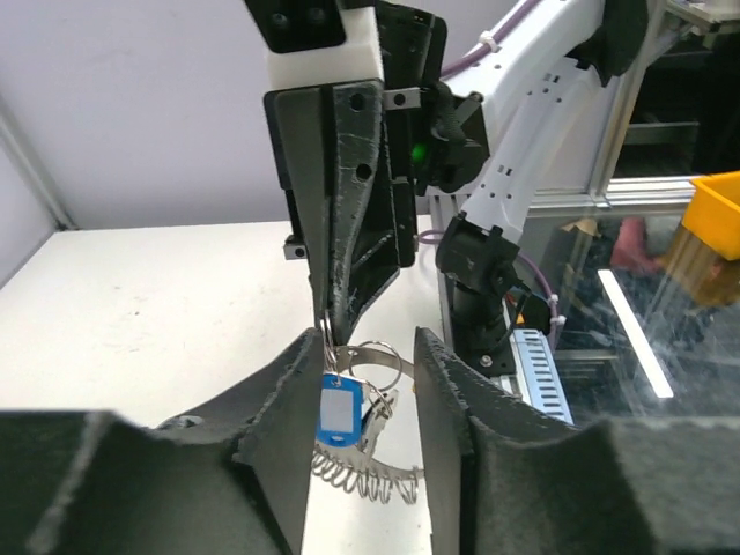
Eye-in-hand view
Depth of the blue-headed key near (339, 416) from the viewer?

7.5 in

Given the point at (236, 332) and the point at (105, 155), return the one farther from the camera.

the point at (105, 155)

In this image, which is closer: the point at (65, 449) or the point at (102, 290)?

the point at (65, 449)

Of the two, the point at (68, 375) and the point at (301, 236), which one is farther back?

the point at (68, 375)

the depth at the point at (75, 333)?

25.1 in

